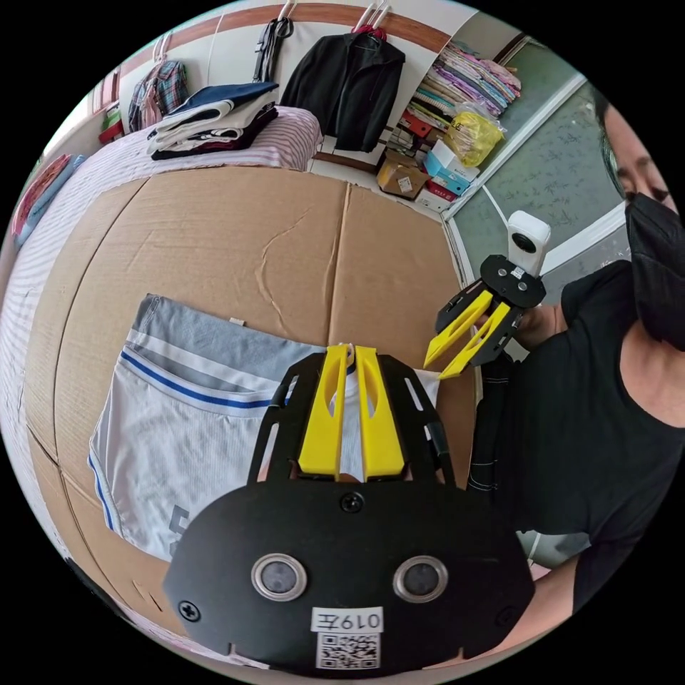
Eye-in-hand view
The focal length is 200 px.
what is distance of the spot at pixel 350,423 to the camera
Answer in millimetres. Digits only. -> 309
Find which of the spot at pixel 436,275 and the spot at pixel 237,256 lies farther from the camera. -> spot at pixel 436,275
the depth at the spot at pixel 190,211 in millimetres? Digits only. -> 337
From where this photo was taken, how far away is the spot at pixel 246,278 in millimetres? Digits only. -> 338
